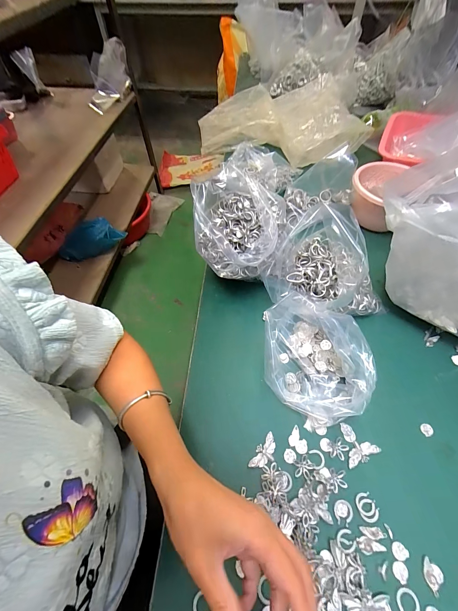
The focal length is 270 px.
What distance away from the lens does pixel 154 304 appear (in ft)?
4.402

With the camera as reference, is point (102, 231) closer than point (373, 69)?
No

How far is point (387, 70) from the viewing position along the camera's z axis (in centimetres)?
77.4

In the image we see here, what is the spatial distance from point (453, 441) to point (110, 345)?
1.482 ft

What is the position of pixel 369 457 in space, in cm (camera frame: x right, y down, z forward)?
(17.5, 18.9, 33.3)

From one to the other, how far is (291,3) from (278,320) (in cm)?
133.9

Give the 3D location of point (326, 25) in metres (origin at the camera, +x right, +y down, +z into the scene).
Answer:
(0.294, -0.850, 0.809)

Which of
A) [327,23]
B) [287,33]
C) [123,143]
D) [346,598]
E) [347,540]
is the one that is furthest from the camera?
[123,143]

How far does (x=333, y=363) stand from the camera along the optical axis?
14.84 inches

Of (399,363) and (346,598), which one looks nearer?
(346,598)

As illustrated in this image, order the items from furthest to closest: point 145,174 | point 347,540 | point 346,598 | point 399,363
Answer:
point 145,174
point 399,363
point 347,540
point 346,598

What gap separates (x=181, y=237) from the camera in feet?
5.118

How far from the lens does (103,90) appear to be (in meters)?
1.152

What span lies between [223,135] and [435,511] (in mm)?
826

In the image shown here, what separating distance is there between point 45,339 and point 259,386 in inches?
10.69

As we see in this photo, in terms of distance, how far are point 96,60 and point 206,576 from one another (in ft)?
5.226

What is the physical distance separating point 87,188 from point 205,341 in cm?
140.7

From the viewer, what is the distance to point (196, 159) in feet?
5.681

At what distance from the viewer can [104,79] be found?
44.90 inches

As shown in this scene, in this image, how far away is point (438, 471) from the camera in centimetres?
32.7

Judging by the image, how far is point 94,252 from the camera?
1155mm

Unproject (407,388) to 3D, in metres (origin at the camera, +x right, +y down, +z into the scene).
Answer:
(0.263, 0.122, 0.393)

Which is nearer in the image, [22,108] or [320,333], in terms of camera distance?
[320,333]
